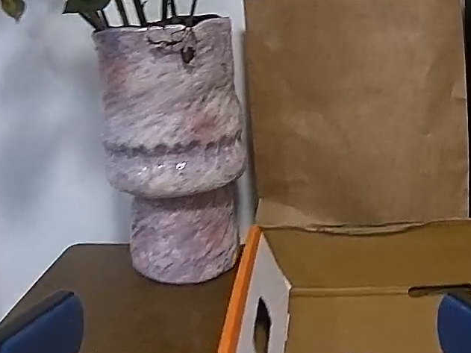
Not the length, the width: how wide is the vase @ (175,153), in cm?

13 cm

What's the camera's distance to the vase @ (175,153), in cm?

47 cm

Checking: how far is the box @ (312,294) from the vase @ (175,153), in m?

0.17 m

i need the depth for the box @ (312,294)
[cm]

49 cm

